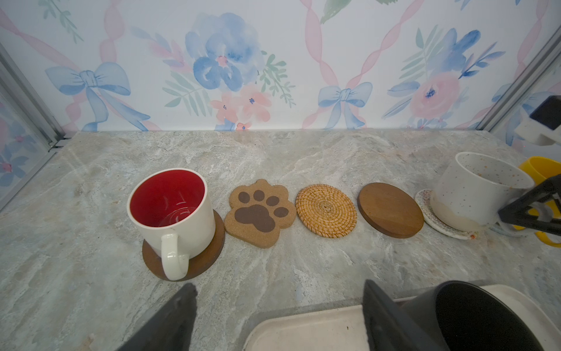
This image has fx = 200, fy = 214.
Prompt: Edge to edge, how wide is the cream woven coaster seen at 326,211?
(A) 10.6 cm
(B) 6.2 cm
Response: A

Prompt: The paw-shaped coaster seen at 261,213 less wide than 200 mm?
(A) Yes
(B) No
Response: A

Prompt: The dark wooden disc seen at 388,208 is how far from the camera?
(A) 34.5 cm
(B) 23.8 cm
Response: A

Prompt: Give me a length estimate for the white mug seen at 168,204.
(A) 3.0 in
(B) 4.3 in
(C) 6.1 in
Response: B

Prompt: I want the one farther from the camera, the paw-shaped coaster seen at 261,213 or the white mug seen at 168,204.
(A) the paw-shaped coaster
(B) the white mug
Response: A

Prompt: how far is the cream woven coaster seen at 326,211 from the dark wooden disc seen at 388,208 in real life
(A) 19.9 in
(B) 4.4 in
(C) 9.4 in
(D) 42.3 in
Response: B

